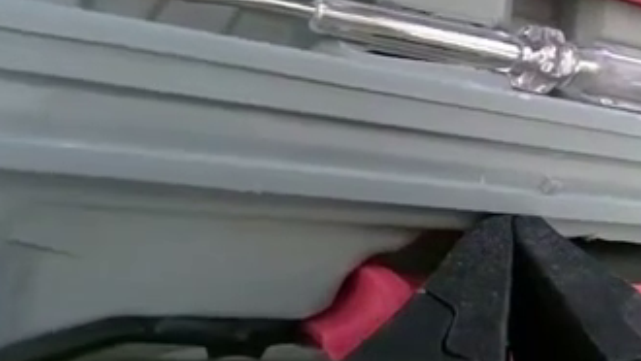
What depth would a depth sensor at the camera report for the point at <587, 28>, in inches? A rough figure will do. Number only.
4

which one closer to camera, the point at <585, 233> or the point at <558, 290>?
point at <558, 290>

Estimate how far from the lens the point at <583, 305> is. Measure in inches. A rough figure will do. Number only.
3

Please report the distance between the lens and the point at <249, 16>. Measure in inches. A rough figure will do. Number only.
4

